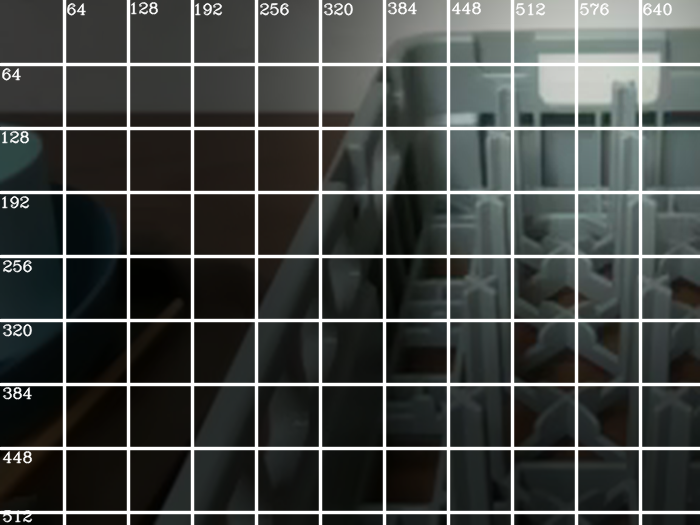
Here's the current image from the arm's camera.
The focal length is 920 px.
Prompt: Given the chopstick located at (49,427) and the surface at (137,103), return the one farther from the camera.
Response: surface at (137,103)

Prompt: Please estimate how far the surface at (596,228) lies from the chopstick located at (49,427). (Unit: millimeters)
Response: 257

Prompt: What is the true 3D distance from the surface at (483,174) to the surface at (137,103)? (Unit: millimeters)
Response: 296

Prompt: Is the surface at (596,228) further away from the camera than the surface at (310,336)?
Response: yes

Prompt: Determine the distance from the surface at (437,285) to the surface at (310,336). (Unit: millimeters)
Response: 154

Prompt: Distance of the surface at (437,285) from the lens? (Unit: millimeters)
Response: 429

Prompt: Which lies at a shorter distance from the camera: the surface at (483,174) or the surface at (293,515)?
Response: surface at (293,515)

